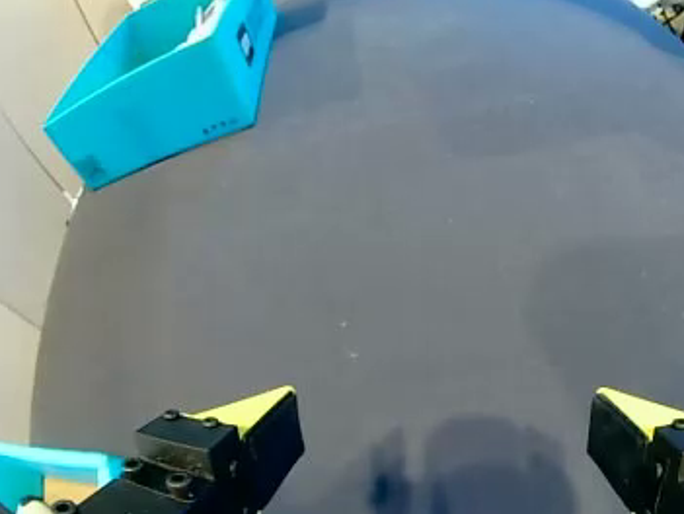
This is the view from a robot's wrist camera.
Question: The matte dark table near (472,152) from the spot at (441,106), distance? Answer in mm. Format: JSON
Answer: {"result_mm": 87}

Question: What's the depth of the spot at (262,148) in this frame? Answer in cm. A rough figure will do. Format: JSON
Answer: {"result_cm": 48}

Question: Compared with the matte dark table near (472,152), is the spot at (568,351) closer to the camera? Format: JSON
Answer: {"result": true}

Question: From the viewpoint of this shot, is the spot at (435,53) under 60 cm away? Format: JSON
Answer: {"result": true}

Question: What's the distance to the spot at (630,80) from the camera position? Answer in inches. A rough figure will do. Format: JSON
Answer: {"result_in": 15}

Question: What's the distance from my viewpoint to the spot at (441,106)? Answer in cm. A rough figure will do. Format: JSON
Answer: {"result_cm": 43}

